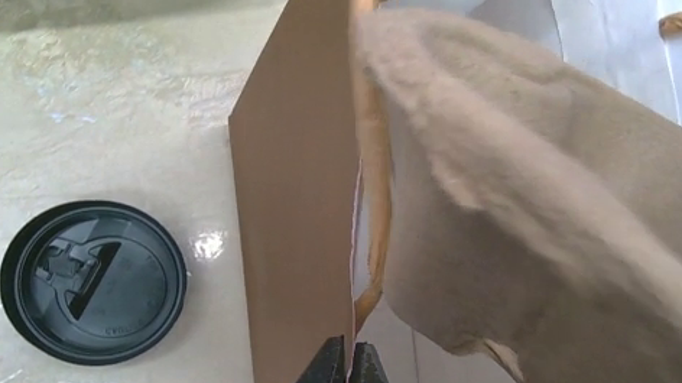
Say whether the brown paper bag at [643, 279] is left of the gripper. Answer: no
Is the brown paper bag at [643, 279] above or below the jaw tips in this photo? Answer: above
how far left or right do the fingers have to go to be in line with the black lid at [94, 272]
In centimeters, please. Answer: left: 15.7 cm
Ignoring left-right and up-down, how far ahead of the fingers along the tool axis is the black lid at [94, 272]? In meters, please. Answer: approx. 0.129 m
